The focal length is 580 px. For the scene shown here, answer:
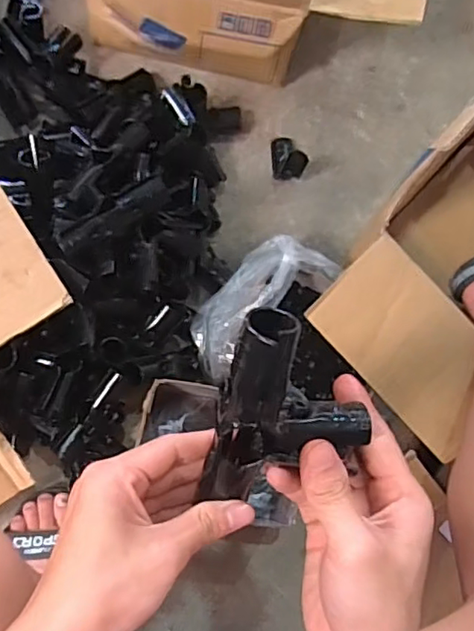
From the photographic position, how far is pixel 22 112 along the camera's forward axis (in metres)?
0.835

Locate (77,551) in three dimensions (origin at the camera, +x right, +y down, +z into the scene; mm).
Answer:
(-81, 121, 273)

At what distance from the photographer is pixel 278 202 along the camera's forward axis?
2.853ft

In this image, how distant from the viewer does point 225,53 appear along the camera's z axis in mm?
846

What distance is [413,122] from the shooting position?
939 mm

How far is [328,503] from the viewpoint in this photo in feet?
0.951

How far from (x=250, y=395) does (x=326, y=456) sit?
0.051m

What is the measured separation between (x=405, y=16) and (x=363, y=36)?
0.177 metres

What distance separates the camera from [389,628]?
270 mm

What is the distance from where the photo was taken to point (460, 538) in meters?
0.604

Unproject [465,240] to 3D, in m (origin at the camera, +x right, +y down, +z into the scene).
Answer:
(0.296, -0.083, 0.827)

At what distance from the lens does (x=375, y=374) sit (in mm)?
714

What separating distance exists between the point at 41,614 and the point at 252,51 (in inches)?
29.97

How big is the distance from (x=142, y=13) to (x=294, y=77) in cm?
23.6

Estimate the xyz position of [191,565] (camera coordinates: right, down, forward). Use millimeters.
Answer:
(-62, 335, 714)

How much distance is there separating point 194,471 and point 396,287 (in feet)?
1.465

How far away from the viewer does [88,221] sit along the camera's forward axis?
65.6cm

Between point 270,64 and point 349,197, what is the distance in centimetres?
20.2
